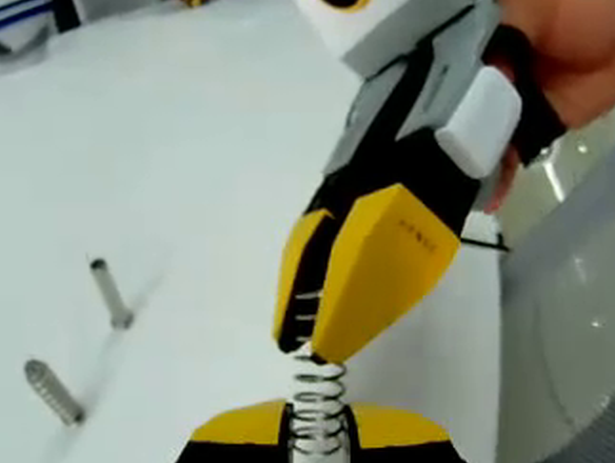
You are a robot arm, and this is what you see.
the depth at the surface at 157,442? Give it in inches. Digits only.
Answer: 7.7
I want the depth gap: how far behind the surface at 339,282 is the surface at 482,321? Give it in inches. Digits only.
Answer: 6.8
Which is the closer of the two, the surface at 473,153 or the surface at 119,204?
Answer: surface at 473,153
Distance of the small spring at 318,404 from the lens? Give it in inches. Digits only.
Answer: 4.6
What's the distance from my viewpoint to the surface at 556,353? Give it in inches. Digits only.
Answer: 9.5
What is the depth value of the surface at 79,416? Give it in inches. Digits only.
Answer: 7.7
